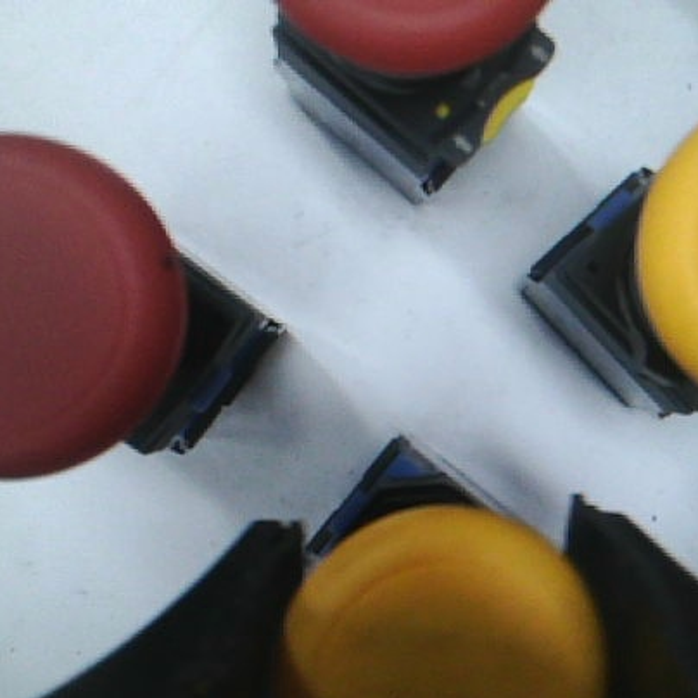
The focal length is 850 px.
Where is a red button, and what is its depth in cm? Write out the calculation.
Location: (31, 292)
Edges: (31, 139), (31, 474)
Span in the image = 474 - 139 = 335 px
Real span ≈ 3.7 cm
Depth = focal length · real span / span in the image = 850 · 3.7 / 335 = 9.4 cm
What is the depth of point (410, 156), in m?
0.137
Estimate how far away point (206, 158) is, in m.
0.168
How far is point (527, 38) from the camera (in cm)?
13.0
